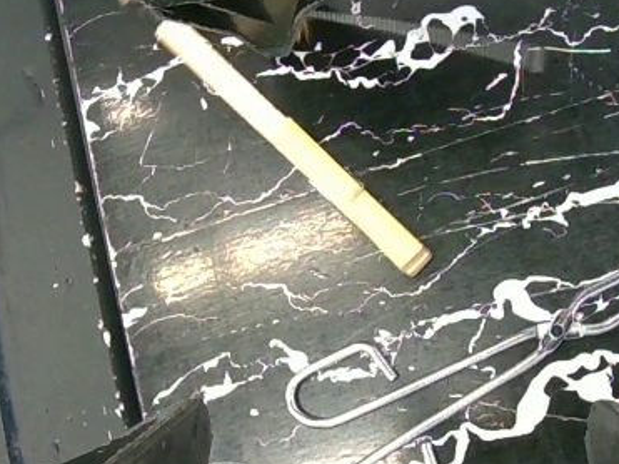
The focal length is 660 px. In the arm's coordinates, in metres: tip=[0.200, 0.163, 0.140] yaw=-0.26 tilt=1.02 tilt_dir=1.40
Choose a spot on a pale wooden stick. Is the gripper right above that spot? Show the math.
Pale wooden stick: pixel (181, 39)
Where the gripper would land: (446, 420)
Gap right in the image ≈ -0.127 m
Gap up in the image ≈ 0.187 m
Image right, in the arm's axes = (cos(yaw), sin(yaw)) = (cos(-0.26), sin(-0.26)) = (0.966, -0.257)
Image up, in the arm's axes = (-sin(yaw), cos(yaw)) = (0.257, 0.966)
Move = gap right * image right + gap up * image up = -0.127 * (0.966, -0.257) + 0.187 * (0.257, 0.966) = (-0.075, 0.213) m
Goal = tip + move = (0.200, 0.163) + (-0.075, 0.213) = (0.125, 0.376) m
Length of the move = sqrt((-0.075)^2 + 0.213^2) = 0.226 m
Lined up (within 0.02 m)? 0.226 >= 0.02, so no
